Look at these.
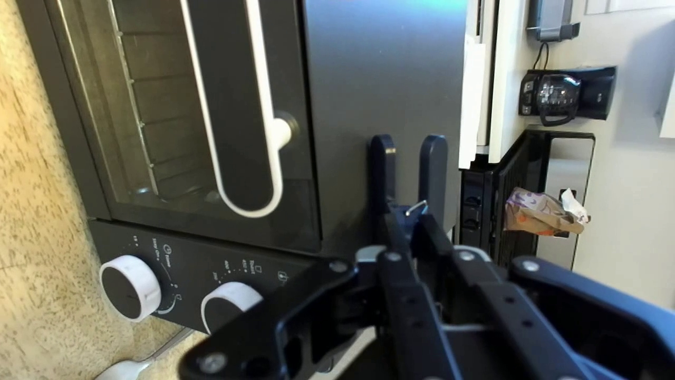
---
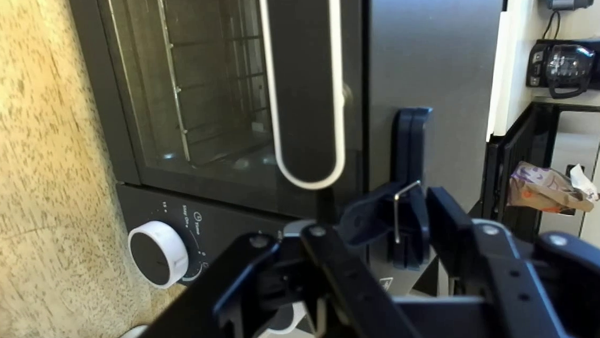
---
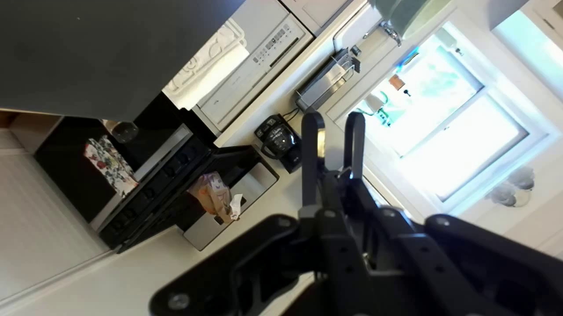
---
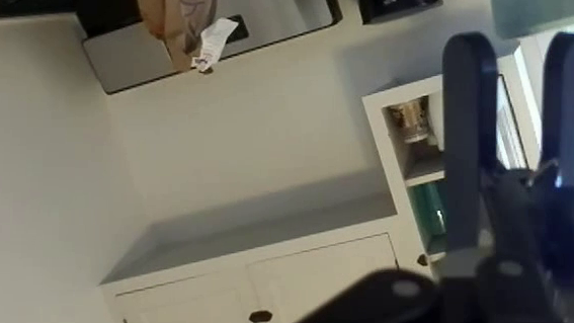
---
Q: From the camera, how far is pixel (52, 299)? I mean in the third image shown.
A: ~139.4 centimeters
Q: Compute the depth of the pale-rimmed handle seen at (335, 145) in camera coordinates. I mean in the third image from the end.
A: ~12.8 centimeters
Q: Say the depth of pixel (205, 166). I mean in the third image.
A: ~162.4 centimeters
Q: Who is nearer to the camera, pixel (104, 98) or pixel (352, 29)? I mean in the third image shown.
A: Pixel (104, 98)
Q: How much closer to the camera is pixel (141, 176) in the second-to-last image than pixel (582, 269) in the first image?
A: 53.4 centimeters
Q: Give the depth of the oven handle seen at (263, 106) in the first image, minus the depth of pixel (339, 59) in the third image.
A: -159.3 centimeters
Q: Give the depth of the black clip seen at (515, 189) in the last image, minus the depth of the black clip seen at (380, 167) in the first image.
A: -4.5 centimeters
